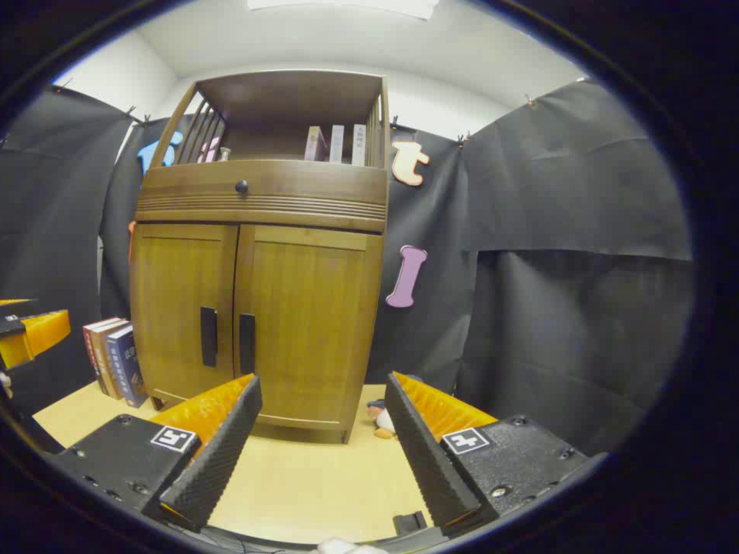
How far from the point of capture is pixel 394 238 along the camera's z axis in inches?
44.38

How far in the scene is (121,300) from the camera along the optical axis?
77.5 centimetres

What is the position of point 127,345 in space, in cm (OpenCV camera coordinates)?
(-66.1, 22.2, 40.2)

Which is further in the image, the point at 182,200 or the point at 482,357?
the point at 482,357

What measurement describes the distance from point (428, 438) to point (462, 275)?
1.135 metres

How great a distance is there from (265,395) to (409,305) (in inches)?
32.54

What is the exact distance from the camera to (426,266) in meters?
1.119

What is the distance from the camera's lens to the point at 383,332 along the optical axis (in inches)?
44.74

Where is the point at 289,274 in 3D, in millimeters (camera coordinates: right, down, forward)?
(-150, -6, 446)

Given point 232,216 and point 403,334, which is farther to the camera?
point 403,334

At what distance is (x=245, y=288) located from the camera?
0.432 metres

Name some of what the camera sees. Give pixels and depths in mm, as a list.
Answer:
- closed cabinet [261,308]: 441 mm

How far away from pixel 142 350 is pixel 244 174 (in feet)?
1.802

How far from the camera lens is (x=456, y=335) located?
1.119 meters

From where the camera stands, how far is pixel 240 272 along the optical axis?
0.428 metres

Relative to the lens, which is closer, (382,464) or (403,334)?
(382,464)

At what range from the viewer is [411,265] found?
114.8 centimetres

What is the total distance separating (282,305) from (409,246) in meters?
0.807
